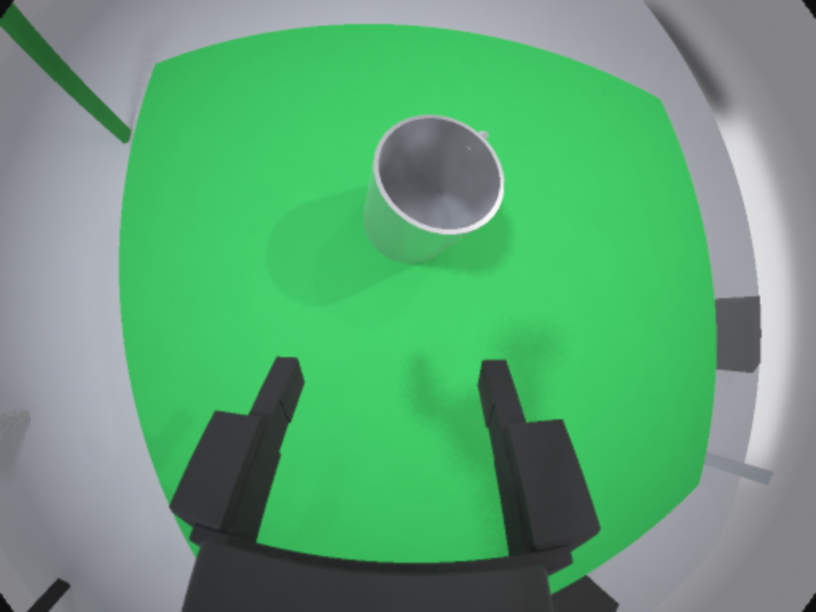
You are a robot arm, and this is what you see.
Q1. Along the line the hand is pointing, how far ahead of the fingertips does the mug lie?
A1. 23.1 cm

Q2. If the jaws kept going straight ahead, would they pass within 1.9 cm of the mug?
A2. no

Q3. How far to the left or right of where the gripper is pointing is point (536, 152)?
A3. right by 16.6 cm

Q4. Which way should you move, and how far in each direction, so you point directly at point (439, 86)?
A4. right by 4.1 cm; up by 15.3 cm

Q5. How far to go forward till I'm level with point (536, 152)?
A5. 30.1 cm

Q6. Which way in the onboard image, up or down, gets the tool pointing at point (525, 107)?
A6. up

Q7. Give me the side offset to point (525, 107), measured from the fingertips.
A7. right by 16.1 cm

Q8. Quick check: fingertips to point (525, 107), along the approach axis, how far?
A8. 34.0 cm

